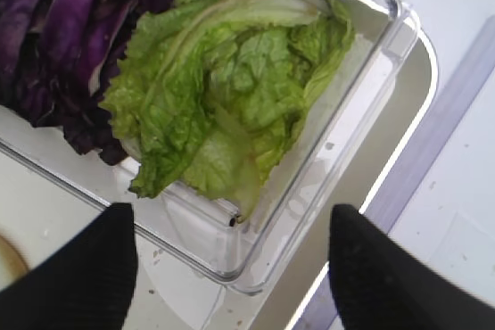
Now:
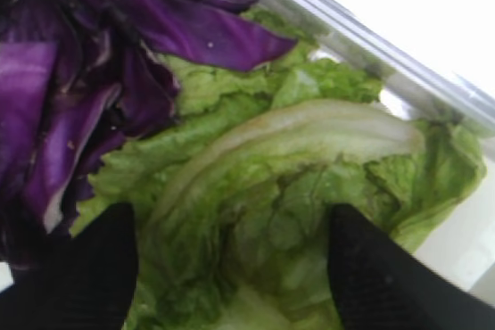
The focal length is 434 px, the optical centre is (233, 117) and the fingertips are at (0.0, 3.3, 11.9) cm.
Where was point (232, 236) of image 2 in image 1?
[210, 80]
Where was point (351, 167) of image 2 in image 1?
[278, 31]
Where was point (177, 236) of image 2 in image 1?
[176, 80]
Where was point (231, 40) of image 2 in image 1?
out of view
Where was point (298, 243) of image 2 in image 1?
[250, 85]
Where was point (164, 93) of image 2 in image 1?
out of view
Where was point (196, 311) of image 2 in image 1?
[190, 132]
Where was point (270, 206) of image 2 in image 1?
[232, 59]
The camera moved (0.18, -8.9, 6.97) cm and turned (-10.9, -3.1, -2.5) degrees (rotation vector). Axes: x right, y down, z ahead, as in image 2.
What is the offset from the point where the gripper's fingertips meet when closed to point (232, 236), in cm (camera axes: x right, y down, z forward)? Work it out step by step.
Same point in image 1: (210, 80)
Lens distortion: small
Without the rotation = (210, 80) rotated by (10.9, 3.1, 2.5) degrees = (237, -6)
Disparity in y = -6 - 236 = -242 px
Pixels from centre = -6 - 117 = -123 px
Depth = (focal length * move down - pixels from centre * move ahead) / disparity = (434 * (-8.9) - (-123) * 6.97) / (-242) = (-3862.6 - (-857.31)) / (-242) = -3005.29 / (-242) = 12.4 cm
Right of the camera = (x - centre x) * depth / focal length = (232 - 233) * 12.4 / 434 = 0.0 cm
Down from the camera = (y - centre y) * depth / focal length = (236 - 117) * 12.4 / 434 = 3.4 cm
From the fingertips = (right, down, depth) - fingertips = (0.0, 3.4, 12.4) - (0.0, 3.3, 11.9) = (0.0, 0.1, 0.5) cm
Between the fingers? yes
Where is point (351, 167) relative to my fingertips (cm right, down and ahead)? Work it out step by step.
Same point in image 1: (278, 31)
Lens distortion: small
Without the rotation = (278, 31) rotated by (10.9, 3.1, 2.5) degrees = (311, -58)
Disparity in y = -58 - 167 = -225 px
Pixels from centre = -58 - 117 = -175 px
Depth = (focal length * move down - pixels from centre * move ahead) / disparity = (434 * (-8.9) - (-175) * 6.97) / (-225) = (-3862.6 - (-1219.75)) / (-225) = -2642.85 / (-225) = 11.7 cm
Right of the camera = (x - centre x) * depth / focal length = (351 - 233) * 11.7 / 434 = 3.2 cm
Down from the camera = (y - centre y) * depth / focal length = (167 - 117) * 11.7 / 434 = 1.3 cm
From the fingertips = (right, down, depth) - fingertips = (3.2, 1.3, 11.7) - (0.0, 3.3, 11.9) = (3.2, -2.0, -0.2) cm
Between the fingers? no
